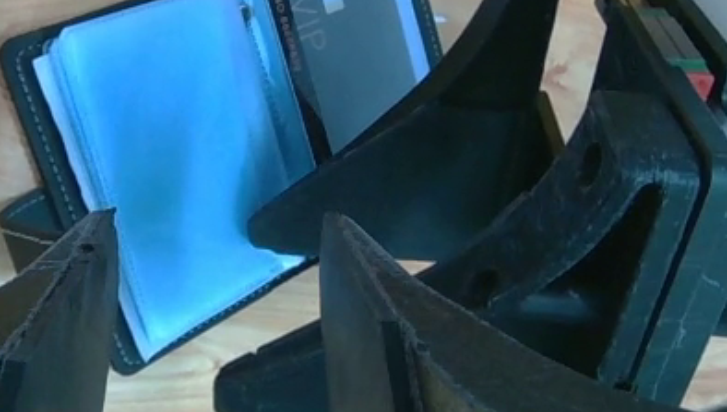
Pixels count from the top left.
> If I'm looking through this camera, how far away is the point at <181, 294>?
Approx. 235 mm
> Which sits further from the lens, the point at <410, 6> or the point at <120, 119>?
The point at <410, 6>
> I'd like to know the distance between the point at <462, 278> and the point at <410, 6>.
Approx. 146 mm
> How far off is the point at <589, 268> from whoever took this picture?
Approx. 156 mm
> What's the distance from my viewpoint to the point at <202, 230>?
Approx. 238 mm
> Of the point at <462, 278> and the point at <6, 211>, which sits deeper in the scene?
The point at <6, 211>
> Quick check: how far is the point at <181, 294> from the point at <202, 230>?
Approx. 20 mm
